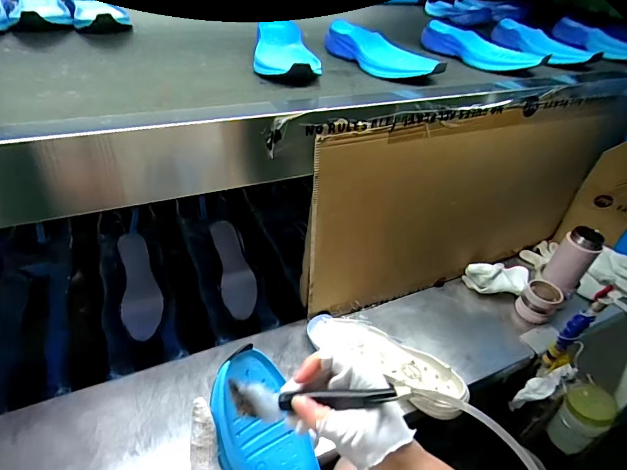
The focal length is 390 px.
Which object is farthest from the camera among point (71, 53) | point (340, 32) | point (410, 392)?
point (340, 32)

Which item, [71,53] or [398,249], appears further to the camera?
[398,249]

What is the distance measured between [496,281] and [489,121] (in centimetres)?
36.3

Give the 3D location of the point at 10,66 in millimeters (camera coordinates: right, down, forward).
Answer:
(-436, -243, 561)

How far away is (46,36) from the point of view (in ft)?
2.274

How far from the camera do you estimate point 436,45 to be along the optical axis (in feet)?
2.555

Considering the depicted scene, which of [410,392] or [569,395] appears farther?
[569,395]

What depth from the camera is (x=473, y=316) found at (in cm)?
85.6

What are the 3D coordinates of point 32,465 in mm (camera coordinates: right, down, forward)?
(-389, 319, 538)

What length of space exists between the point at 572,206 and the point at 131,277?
1.036 metres

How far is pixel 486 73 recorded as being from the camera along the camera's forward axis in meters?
0.719

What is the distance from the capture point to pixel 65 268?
0.844 metres

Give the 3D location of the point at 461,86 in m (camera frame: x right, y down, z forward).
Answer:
(0.232, -0.234, 0.611)

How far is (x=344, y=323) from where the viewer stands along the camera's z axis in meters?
0.744

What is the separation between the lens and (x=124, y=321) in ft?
2.494

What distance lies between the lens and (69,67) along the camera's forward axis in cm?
56.5

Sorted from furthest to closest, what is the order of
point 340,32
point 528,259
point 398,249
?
point 528,259 → point 398,249 → point 340,32

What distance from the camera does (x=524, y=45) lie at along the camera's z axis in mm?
844

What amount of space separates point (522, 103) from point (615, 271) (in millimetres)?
547

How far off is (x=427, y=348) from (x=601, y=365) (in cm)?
60.3

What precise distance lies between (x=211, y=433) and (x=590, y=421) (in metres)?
0.690

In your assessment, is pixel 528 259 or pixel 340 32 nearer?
pixel 340 32

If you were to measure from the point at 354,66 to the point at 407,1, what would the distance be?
0.862 meters
